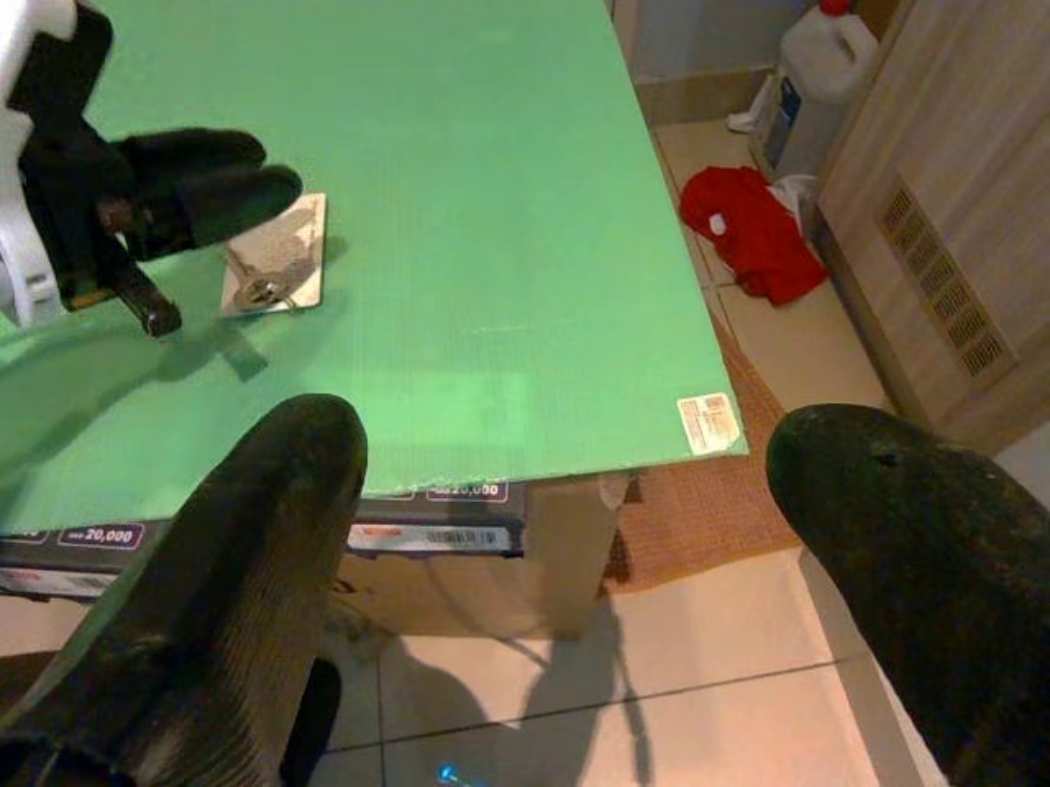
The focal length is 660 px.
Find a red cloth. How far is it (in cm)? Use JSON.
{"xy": [775, 266], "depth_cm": 97.6}
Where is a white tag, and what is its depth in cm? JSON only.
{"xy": [712, 430], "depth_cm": 29.5}
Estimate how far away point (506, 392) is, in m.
0.305
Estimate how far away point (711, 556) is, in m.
0.838
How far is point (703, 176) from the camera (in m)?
1.053
